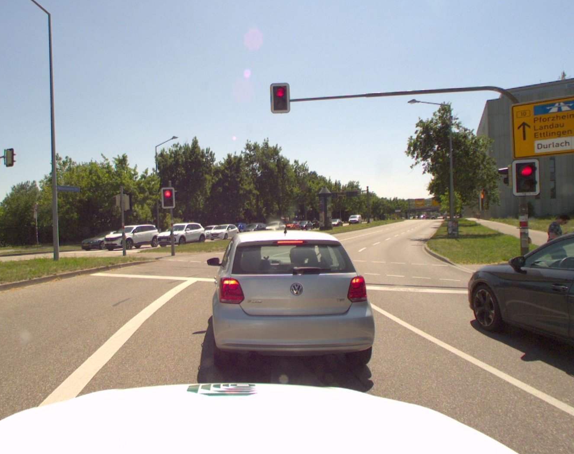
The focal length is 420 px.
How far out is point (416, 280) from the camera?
38.5ft

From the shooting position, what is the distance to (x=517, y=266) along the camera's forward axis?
570 centimetres

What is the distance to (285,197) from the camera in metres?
71.4

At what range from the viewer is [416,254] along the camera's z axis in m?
20.6

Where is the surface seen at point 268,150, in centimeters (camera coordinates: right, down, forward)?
(-317, -1089, 6063)

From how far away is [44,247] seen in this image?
108 feet

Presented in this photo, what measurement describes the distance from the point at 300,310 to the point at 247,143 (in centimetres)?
6053

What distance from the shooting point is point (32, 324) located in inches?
237

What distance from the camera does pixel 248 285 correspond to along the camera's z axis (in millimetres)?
4132

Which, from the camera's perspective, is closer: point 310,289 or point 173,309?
point 310,289

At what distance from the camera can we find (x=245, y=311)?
4.12 m

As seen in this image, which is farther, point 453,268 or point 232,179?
point 232,179

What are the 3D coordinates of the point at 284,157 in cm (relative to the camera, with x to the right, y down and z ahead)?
(-92, -998, 6165)

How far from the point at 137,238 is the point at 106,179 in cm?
1281

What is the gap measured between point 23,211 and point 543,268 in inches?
1492

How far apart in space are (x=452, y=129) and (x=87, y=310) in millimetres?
30462

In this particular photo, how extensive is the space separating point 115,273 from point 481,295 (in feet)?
34.0

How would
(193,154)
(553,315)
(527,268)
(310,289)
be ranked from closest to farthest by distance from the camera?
1. (310,289)
2. (553,315)
3. (527,268)
4. (193,154)

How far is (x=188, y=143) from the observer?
43221 millimetres

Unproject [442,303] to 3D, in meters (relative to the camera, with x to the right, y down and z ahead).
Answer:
(2.76, 1.38, 8.37)

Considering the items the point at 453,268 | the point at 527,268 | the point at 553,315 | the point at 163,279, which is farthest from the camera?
the point at 453,268

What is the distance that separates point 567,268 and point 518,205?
93177 millimetres

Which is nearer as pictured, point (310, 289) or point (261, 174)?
point (310, 289)
